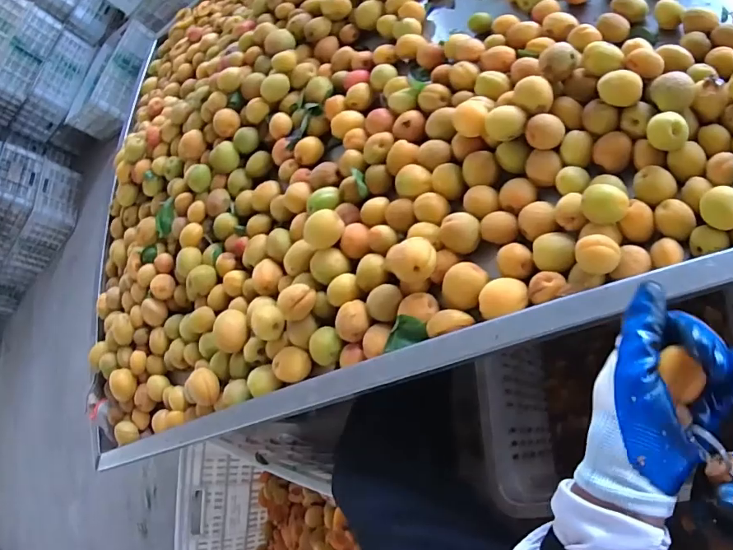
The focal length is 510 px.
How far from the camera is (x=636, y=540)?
23.7 cm

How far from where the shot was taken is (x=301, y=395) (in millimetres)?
516

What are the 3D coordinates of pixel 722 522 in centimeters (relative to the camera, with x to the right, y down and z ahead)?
(20.8, 14.9, 22.1)

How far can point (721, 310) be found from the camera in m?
0.64

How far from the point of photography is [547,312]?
39.2cm

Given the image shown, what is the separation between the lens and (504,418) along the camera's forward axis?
0.61 m

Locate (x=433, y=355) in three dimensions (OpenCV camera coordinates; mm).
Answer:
(59, 71, 443)

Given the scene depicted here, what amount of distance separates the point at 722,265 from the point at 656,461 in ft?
0.58

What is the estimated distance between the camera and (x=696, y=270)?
1.086ft

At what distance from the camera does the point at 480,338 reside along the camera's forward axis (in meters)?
0.42

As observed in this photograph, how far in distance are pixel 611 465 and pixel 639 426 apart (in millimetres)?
30

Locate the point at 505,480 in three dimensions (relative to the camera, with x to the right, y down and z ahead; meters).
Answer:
(0.160, 0.247, 0.557)

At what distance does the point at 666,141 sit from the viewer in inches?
14.89

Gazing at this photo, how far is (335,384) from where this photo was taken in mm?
494

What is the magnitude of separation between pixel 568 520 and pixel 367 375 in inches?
9.64
